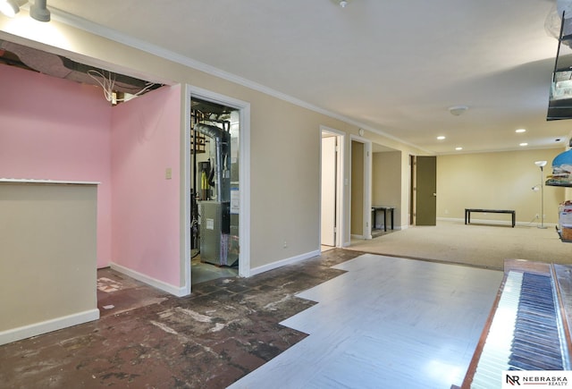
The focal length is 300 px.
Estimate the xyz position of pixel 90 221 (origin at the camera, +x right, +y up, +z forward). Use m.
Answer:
(-1.57, -0.22, 2.39)

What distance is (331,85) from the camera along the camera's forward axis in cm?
367

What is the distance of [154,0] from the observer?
6.65 feet

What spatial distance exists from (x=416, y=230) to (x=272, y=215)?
5.54m

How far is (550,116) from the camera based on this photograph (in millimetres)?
2240

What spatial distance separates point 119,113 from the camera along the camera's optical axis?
3842 mm

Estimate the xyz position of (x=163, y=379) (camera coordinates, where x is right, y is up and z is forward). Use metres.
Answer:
(-0.68, -1.03, 1.65)

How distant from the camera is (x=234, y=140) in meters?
3.89

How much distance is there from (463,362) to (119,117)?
14.2ft

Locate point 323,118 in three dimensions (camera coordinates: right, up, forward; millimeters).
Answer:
(607, 1244, 4859)

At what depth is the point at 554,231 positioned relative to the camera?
7520 millimetres

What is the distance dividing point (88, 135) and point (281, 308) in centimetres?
327

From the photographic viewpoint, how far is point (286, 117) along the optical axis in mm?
4152

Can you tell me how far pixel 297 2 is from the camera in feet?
6.61

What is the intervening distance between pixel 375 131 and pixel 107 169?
5.19 m

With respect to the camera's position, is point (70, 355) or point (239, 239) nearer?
point (70, 355)

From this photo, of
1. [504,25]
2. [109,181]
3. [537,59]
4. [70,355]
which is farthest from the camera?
[109,181]

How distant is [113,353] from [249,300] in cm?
119

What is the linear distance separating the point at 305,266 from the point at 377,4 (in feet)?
10.2

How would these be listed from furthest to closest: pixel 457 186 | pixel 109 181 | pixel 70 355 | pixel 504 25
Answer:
pixel 457 186
pixel 109 181
pixel 504 25
pixel 70 355

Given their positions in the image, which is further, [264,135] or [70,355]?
[264,135]

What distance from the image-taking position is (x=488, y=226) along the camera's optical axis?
8680mm
